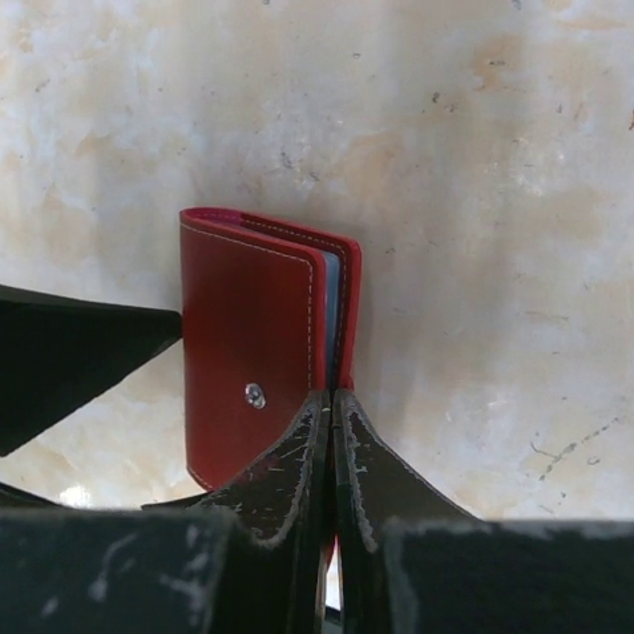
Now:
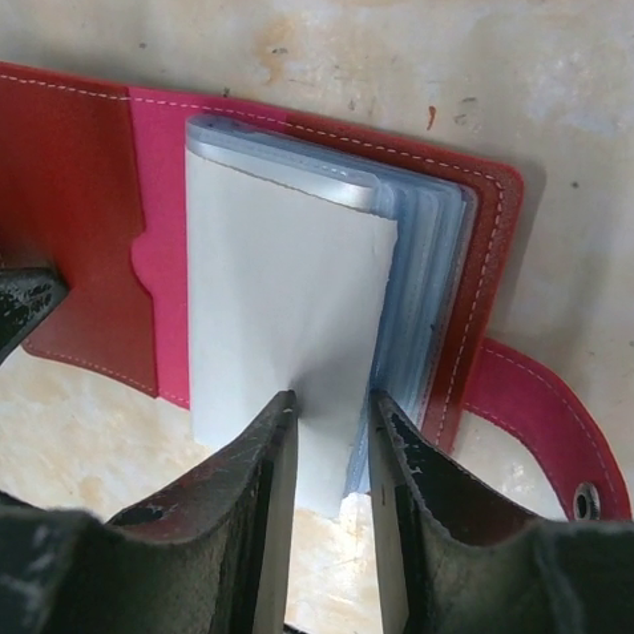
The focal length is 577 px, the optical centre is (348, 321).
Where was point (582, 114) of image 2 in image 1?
out of view
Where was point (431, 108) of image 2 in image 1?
out of view
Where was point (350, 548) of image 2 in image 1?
hidden
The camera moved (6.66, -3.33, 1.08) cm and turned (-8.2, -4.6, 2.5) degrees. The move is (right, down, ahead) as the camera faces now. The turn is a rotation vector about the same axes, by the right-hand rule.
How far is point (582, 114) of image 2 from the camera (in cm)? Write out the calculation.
Same point in image 1: out of view, so can't triangulate
Depth ≈ 11.1 cm
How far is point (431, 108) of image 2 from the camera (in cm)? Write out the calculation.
Same point in image 1: out of view, so can't triangulate
Depth ≈ 12.4 cm
